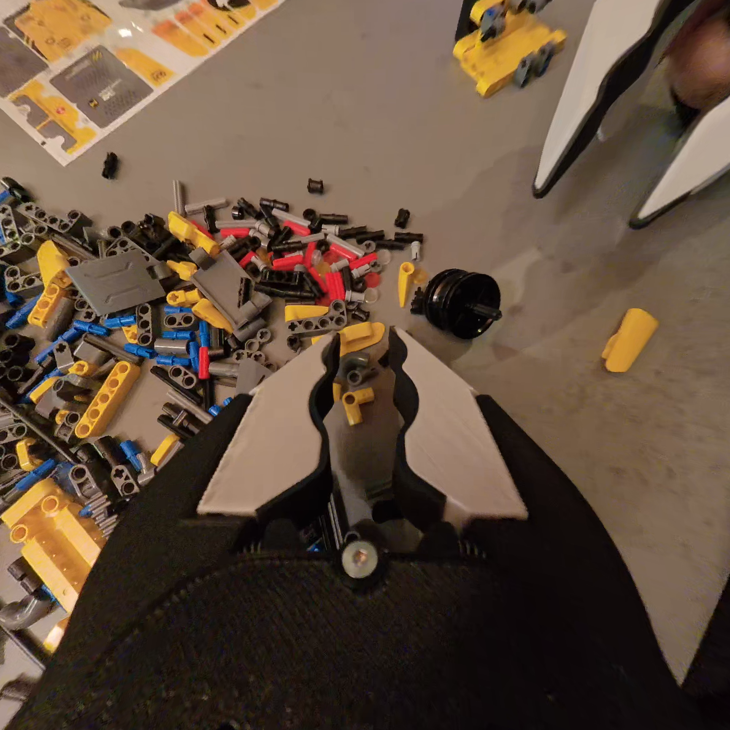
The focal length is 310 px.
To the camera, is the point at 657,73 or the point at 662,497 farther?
the point at 657,73

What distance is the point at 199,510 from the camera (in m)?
0.063

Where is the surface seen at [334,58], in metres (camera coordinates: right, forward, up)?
(-0.020, 0.204, 0.204)

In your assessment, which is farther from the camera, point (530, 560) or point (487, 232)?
point (487, 232)

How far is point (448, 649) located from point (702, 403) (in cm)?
19.5

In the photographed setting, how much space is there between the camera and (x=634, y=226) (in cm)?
10.7

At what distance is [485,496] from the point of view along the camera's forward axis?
66 millimetres

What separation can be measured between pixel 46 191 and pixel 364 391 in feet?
0.730

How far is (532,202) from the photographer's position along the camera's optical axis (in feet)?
0.592

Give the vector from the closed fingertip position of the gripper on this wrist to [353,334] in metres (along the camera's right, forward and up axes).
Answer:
(-0.006, 0.003, 0.001)

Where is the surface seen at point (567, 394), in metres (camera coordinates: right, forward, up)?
(0.103, 0.156, -0.015)

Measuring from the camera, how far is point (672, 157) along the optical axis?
0.095 metres

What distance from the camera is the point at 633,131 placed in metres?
0.191

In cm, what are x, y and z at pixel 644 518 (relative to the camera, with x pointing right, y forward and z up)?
(13.1, 14.3, -7.2)

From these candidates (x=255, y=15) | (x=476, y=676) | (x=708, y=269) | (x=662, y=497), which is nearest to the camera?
(x=476, y=676)

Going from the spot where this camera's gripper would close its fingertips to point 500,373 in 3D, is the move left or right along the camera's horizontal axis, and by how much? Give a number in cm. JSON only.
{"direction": "right", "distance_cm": 7.0}

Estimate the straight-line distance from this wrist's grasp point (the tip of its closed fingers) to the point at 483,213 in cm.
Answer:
10.5

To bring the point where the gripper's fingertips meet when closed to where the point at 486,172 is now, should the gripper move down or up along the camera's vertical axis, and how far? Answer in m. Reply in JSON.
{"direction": "up", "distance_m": 0.102}

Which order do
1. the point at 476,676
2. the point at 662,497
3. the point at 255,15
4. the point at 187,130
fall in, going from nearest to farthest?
the point at 476,676 < the point at 662,497 < the point at 187,130 < the point at 255,15

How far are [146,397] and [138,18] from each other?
26.1 centimetres

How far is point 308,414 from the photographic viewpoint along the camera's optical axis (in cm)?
8.7

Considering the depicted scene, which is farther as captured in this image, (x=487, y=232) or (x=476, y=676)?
(x=487, y=232)

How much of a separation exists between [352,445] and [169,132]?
0.221 m

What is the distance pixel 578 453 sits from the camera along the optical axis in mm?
150

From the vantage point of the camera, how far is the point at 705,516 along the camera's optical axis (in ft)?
0.469

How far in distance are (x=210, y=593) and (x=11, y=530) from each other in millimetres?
161
